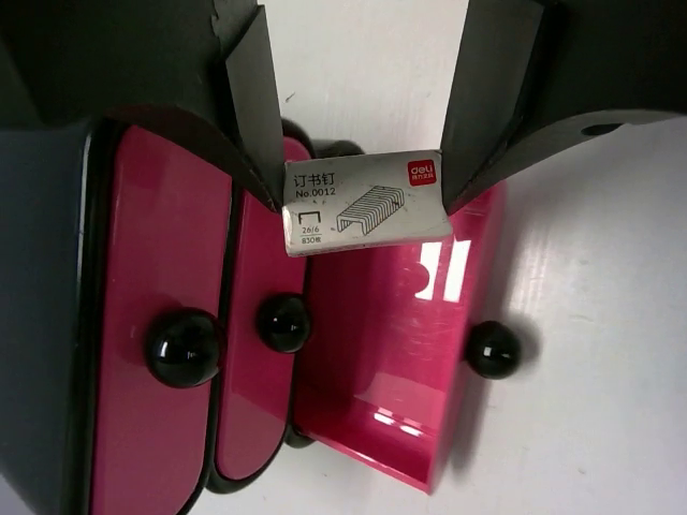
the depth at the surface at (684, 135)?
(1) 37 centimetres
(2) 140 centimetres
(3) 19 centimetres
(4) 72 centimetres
3
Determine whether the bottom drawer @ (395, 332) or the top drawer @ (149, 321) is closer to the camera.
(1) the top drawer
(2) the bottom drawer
1
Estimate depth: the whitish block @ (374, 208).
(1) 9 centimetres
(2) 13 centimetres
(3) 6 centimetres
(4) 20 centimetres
2
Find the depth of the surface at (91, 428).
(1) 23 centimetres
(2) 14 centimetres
2
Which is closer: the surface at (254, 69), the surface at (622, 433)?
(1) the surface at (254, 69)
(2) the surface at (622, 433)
1
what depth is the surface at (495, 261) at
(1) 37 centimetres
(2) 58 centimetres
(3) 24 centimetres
3
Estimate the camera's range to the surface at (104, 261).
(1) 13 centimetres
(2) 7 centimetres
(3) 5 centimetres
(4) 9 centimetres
1
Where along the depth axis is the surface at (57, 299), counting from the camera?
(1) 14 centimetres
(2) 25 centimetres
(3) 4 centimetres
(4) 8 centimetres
1
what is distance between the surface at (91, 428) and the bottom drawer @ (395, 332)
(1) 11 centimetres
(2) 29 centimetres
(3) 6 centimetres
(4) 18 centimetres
4
